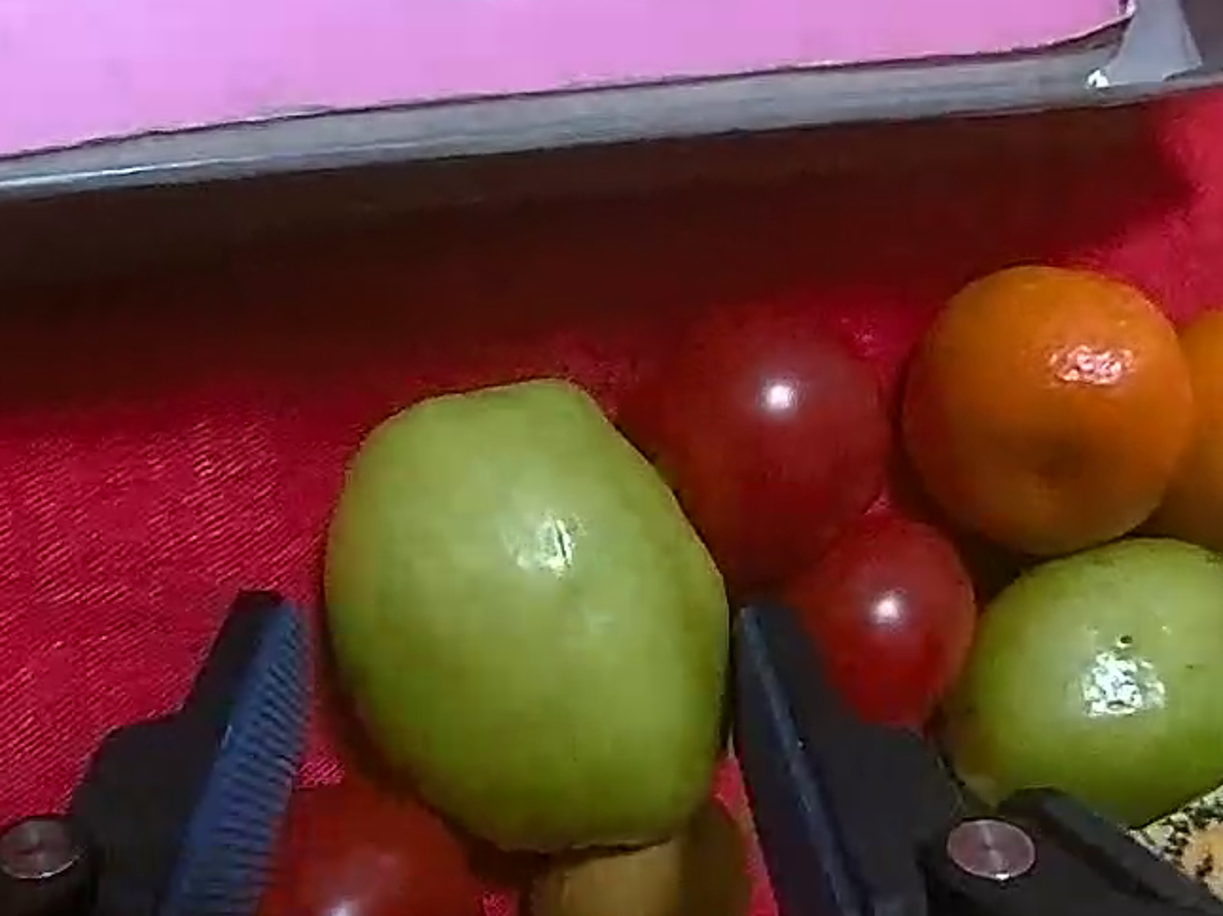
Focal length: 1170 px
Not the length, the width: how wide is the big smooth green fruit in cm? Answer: Something like 4 cm.
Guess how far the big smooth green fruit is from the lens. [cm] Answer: 10 cm from the camera.
